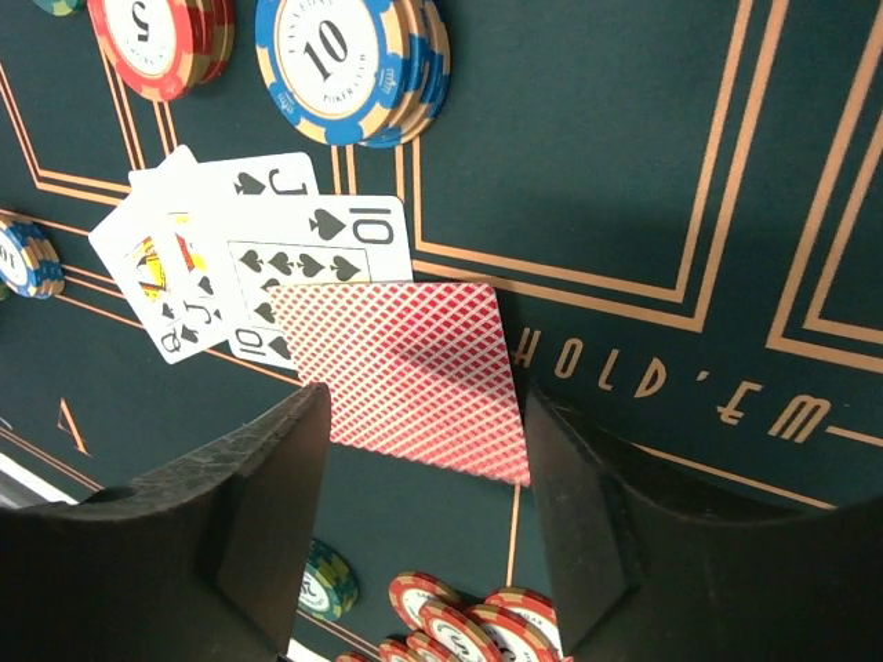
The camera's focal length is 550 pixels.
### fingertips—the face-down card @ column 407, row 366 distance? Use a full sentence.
The distance from the fingertips to the face-down card @ column 407, row 366 is 0.7 inches.

